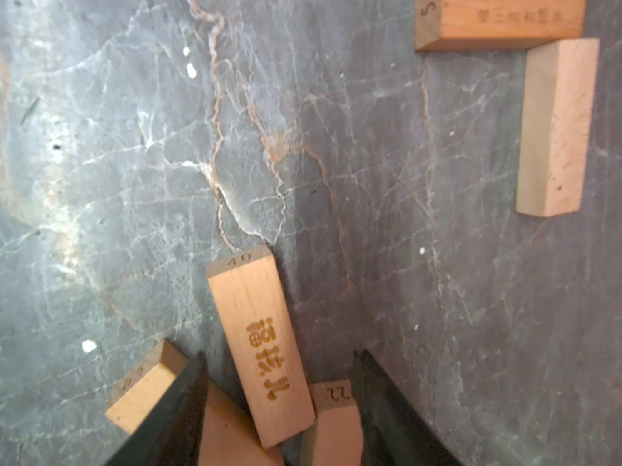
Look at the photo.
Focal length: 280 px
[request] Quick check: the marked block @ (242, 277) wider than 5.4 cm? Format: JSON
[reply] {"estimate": false}
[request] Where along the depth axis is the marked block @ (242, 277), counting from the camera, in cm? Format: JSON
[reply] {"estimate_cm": 10.4}
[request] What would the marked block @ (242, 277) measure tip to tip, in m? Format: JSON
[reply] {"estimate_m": 0.074}
